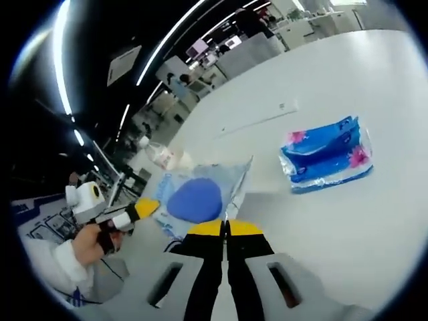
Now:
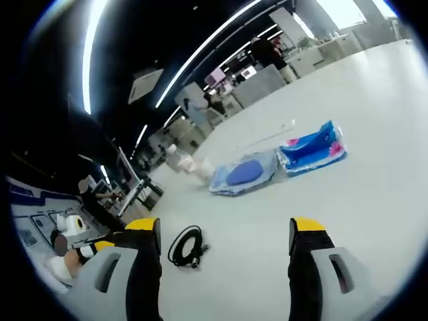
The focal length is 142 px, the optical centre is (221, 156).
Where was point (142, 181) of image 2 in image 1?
[122, 175]
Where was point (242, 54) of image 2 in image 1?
[226, 24]
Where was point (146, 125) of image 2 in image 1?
[129, 104]
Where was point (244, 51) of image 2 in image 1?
[228, 21]
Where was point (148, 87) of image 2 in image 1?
[126, 66]
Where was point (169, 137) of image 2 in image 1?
[153, 113]
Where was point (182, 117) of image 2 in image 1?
[165, 91]
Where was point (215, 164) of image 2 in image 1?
[198, 153]
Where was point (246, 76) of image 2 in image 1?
[230, 46]
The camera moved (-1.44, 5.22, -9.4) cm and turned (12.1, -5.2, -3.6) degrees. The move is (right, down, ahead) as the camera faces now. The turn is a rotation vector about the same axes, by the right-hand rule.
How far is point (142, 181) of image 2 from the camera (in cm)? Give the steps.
Match in image 1: (122, 175)
Lens distortion: too large to triangulate
Depth by eye ≈ 71.3 cm
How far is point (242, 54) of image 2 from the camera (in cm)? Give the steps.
Match in image 1: (226, 24)
Lens distortion: too large to triangulate
Depth by eye ≈ 273.0 cm
